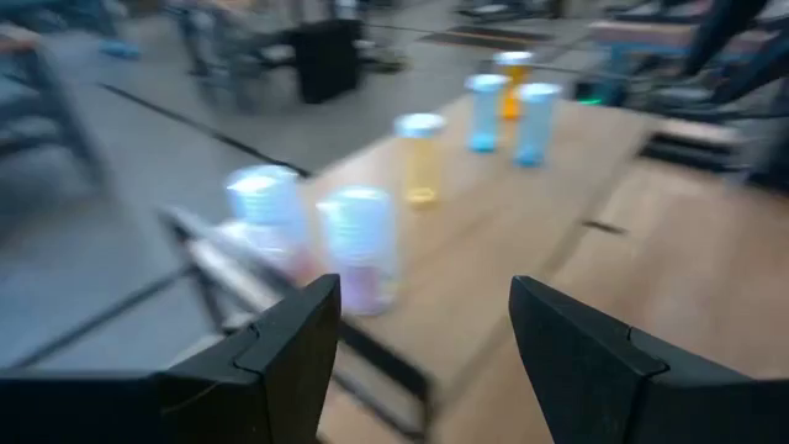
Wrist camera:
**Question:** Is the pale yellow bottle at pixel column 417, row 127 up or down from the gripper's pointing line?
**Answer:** Up.

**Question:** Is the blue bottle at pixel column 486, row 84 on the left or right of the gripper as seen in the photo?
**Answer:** Right.

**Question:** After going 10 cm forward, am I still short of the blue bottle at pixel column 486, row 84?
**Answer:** Yes.

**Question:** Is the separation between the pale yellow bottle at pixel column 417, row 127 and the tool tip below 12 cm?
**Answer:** No.

